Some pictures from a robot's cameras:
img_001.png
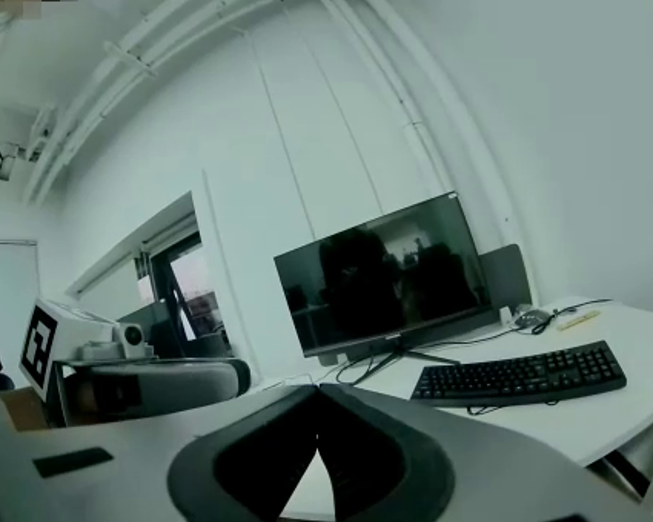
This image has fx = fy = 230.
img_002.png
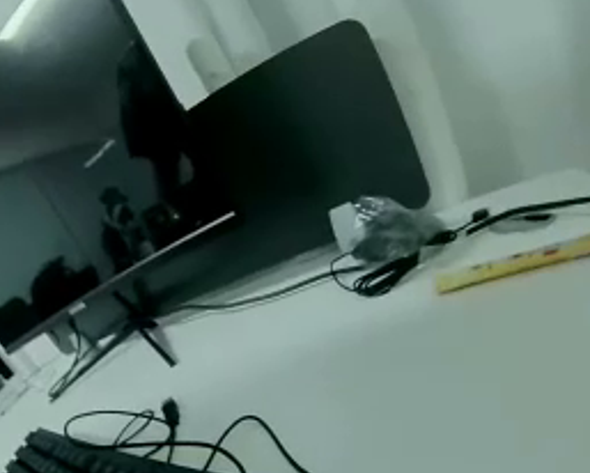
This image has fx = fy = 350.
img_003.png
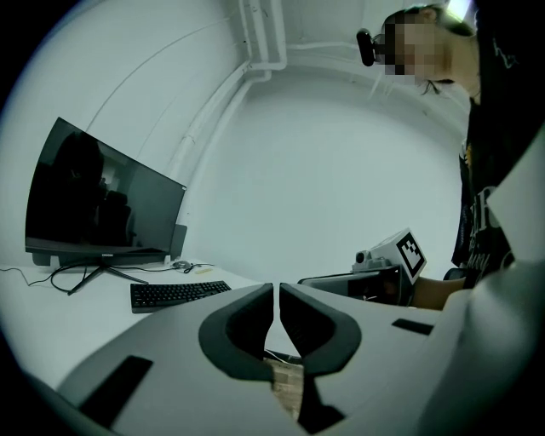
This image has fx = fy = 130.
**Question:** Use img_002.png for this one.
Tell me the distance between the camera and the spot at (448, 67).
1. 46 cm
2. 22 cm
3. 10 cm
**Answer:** 1

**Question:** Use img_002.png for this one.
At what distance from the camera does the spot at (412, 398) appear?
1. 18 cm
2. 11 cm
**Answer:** 1

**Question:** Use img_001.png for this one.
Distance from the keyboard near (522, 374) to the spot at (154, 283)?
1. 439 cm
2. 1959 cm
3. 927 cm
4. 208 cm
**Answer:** 4

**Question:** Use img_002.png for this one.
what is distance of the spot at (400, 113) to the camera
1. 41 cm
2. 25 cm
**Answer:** 1

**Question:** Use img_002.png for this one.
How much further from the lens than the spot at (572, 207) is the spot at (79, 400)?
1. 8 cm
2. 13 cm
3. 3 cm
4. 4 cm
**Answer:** 2

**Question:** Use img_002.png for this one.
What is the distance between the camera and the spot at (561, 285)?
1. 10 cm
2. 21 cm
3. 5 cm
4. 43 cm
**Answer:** 2

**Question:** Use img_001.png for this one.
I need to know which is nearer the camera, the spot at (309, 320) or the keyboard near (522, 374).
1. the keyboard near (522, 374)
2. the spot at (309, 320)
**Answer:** 1

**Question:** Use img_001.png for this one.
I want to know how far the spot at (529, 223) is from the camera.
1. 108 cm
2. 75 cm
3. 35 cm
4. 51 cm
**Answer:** 2

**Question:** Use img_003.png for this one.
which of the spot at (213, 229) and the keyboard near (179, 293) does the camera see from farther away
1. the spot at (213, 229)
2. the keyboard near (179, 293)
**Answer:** 1

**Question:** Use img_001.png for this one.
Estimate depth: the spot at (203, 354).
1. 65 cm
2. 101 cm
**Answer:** 2

